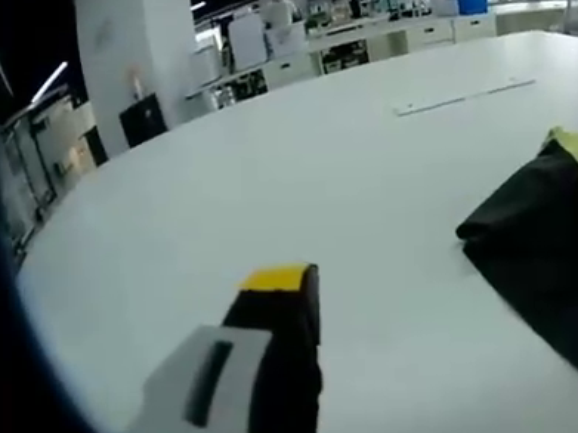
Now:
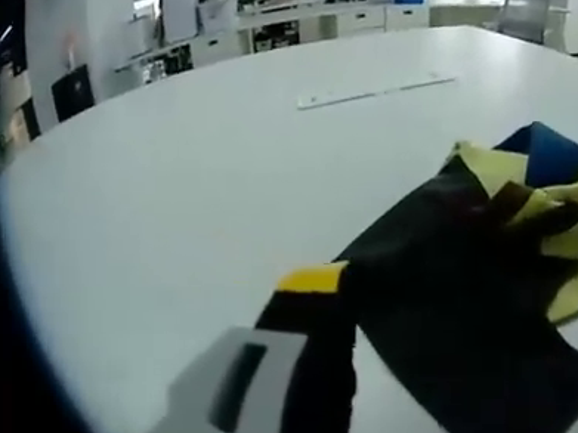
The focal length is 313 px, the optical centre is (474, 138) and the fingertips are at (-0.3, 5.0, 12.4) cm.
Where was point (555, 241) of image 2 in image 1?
out of view
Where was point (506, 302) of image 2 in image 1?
out of view
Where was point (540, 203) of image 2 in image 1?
out of view
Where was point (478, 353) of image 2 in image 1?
out of view
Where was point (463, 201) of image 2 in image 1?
[562, 174]
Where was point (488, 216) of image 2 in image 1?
out of view
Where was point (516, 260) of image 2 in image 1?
out of view
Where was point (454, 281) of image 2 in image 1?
[560, 235]
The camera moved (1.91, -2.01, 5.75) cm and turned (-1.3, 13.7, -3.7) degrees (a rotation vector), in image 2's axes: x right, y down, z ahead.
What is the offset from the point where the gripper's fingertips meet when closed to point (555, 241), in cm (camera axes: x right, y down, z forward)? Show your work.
Match in image 1: out of view, so can't triangulate
Depth: about 19.7 cm
Right of the camera: about 5.4 cm
Down from the camera: about 6.9 cm
From the fingertips = (right, down, depth) - fingertips = (5.4, 6.9, 19.7) - (-0.3, 5.0, 12.4) = (5.7, 1.9, 7.3) cm
Between the fingers? no
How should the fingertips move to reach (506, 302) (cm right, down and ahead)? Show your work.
Match in image 1: out of view, so can't triangulate
Depth: about 18.2 cm
Right of the camera: about 2.0 cm
Down from the camera: about 10.6 cm
From the fingertips = (right, down, depth) - fingertips = (2.0, 10.6, 18.2) - (-0.3, 5.0, 12.4) = (2.3, 5.6, 5.8) cm
Between the fingers? no
